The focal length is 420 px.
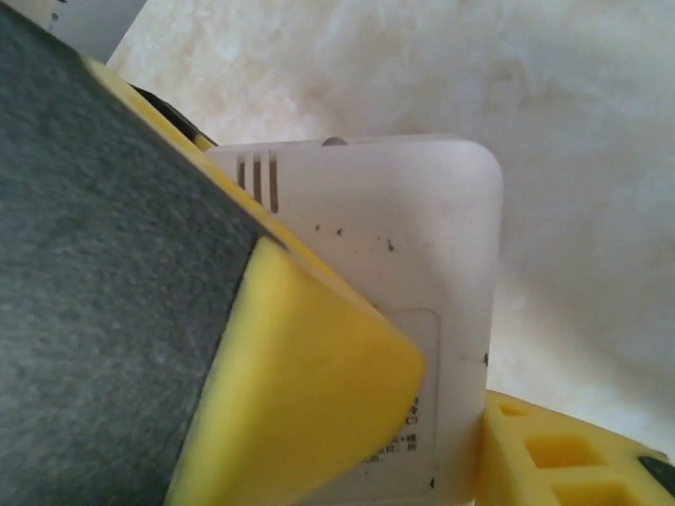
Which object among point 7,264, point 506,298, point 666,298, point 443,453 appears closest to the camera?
point 7,264

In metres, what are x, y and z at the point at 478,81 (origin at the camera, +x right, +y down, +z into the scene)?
(0.071, -0.089, 0.207)

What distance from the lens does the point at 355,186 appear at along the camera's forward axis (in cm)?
6.3

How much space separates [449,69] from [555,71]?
0.170ft

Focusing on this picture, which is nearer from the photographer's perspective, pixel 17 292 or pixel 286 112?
pixel 17 292

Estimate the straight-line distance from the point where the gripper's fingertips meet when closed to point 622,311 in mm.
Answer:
127

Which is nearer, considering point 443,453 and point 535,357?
point 443,453

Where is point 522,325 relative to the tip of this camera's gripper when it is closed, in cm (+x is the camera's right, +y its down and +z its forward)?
(7.8, -0.7, 8.1)

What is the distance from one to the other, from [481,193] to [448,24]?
0.202 meters

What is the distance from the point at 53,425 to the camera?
1.51 inches

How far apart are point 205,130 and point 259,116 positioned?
0.056 metres

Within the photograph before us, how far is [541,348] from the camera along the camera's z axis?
0.169 m

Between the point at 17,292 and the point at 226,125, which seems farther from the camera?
the point at 226,125

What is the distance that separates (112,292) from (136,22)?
0.481m

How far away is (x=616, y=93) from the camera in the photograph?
174mm

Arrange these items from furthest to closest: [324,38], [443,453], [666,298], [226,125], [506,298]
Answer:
[226,125], [324,38], [506,298], [666,298], [443,453]

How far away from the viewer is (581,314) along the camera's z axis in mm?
164

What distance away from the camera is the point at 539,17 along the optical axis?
198 millimetres

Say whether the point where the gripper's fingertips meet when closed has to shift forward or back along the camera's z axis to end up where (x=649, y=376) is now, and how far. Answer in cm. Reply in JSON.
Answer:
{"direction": "forward", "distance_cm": 5.6}

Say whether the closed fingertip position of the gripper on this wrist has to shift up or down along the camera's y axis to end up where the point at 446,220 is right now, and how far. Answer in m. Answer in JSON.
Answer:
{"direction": "up", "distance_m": 0.041}

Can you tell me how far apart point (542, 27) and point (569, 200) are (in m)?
0.088

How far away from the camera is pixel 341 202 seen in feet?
0.207

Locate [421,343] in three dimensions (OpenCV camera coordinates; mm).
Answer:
(13, 14, 66)

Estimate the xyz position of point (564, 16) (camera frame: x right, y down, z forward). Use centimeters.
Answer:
(10.6, -11.3, 19.2)

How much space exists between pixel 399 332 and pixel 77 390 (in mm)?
40

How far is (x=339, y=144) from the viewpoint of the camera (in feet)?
0.207

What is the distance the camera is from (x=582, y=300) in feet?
0.541
